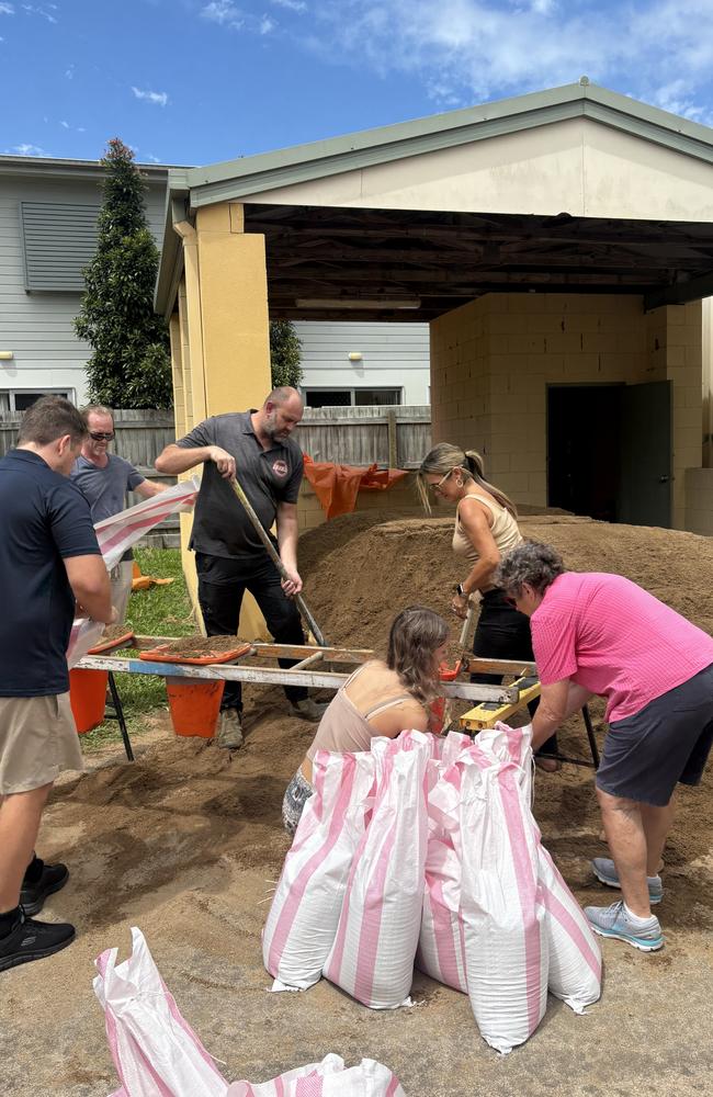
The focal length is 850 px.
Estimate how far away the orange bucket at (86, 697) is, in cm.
431.6
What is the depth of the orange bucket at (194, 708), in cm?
387.3
